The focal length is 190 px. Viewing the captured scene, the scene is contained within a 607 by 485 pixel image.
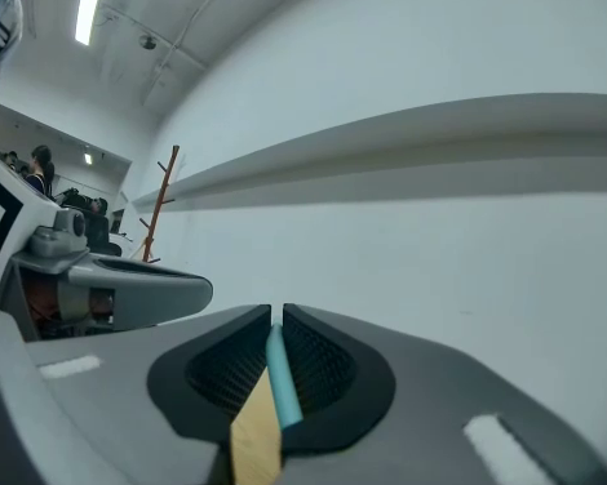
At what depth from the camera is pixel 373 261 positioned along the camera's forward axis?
0.509 m

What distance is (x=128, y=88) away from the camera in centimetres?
182.4

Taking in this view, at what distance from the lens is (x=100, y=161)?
3450 millimetres

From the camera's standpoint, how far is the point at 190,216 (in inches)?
45.93

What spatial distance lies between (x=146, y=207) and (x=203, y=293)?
2782 millimetres

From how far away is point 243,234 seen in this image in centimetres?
81.6

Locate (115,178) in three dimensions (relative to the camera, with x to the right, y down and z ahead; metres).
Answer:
(-5.360, -1.659, 3.879)

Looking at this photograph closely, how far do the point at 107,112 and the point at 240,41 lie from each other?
2.740m

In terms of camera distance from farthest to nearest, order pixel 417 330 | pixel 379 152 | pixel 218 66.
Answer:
pixel 218 66
pixel 379 152
pixel 417 330

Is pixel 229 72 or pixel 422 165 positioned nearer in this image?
pixel 422 165

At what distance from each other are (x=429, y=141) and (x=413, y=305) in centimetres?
41.4

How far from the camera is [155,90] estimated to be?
6.308ft

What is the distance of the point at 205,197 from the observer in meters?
1.086

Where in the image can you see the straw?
(282,378)

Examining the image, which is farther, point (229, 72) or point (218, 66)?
point (218, 66)

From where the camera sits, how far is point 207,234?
3.251 ft

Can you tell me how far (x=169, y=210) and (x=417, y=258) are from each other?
177.9 centimetres

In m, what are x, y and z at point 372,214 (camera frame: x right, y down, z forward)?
(0.191, -0.073, 0.529)
